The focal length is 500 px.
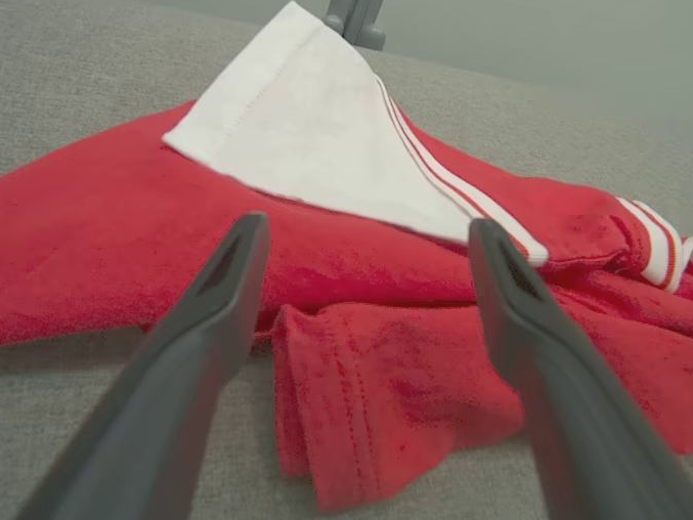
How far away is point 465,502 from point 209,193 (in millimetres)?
128

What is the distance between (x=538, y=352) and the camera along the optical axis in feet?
0.26

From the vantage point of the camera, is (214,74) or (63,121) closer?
(63,121)

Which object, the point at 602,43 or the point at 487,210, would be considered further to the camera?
the point at 602,43

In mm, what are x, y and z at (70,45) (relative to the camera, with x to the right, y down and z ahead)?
(-147, -114, 253)

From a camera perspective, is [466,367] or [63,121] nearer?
[466,367]

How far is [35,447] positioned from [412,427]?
0.342 ft

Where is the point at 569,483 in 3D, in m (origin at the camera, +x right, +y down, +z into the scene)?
(0.029, 0.029, 0.067)

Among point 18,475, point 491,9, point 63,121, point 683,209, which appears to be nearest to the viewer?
point 18,475

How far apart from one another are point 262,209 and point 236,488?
0.08 m

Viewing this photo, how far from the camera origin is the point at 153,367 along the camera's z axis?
0.232ft

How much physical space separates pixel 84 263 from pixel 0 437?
0.05 m

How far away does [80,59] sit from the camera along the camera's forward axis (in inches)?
9.69

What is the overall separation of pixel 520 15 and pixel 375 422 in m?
0.80

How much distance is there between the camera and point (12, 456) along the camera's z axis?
13.5 centimetres

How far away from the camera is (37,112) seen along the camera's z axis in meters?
0.21

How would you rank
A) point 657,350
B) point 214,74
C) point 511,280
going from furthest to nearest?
1. point 214,74
2. point 657,350
3. point 511,280

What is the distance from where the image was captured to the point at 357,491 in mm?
145

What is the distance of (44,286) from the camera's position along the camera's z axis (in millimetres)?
131

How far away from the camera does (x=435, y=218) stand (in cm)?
18.2

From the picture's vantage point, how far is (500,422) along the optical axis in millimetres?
164

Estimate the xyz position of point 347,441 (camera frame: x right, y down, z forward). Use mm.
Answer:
(0, 49, 141)

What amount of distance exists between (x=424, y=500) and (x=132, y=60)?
0.25m
